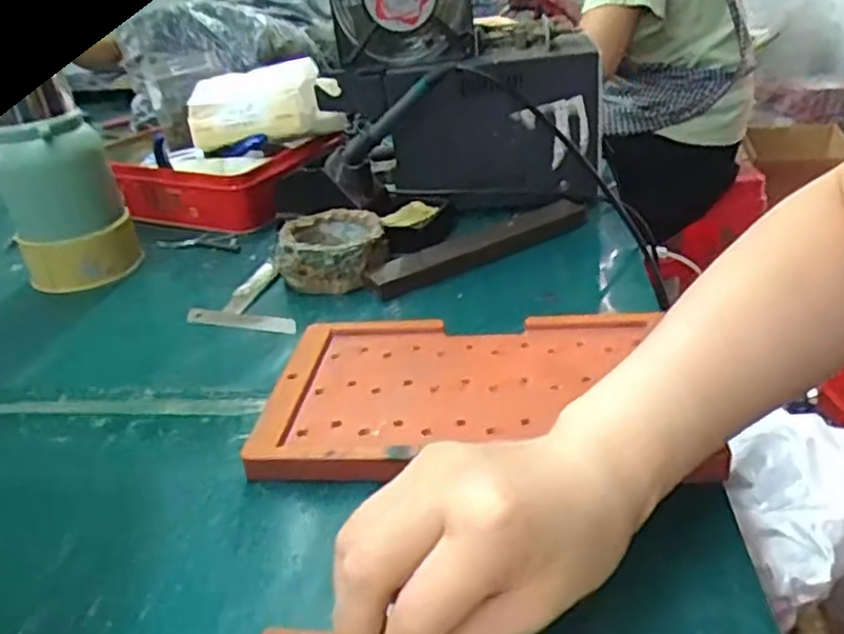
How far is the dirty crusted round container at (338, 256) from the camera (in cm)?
56.4
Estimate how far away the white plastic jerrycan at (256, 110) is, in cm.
69.4
